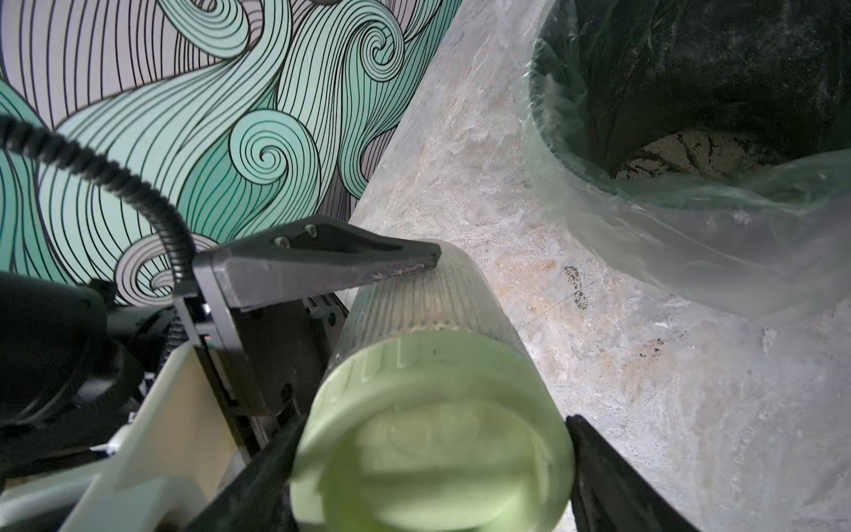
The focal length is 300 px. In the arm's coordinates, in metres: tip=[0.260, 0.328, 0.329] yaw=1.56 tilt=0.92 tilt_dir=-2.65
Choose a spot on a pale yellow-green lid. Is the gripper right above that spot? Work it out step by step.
Pale yellow-green lid: at (433, 443)
Where the gripper would land: (435, 433)
Error right in the picture ≈ 0.007 m
Error up in the picture ≈ 0.001 m
Picture right, in the arm's axes = (cos(yaw), sin(yaw)) = (cos(1.56), sin(1.56)) = (0.011, 1.000)
Picture up, in the arm's axes = (-sin(yaw), cos(yaw)) = (-1.000, 0.011)
Move = error right × picture right + error up × picture up = 0.007 × (0.011, 1.000) + 0.001 × (-1.000, 0.011) = (-0.001, 0.007) m
Target = tip + move = (0.260, 0.328) + (-0.001, 0.007) = (0.259, 0.335) m
Length of the move = √((-0.001)² + 0.007²) = 0.007 m
Lined up (within 0.02 m)? 0.007 < 0.02, so yes
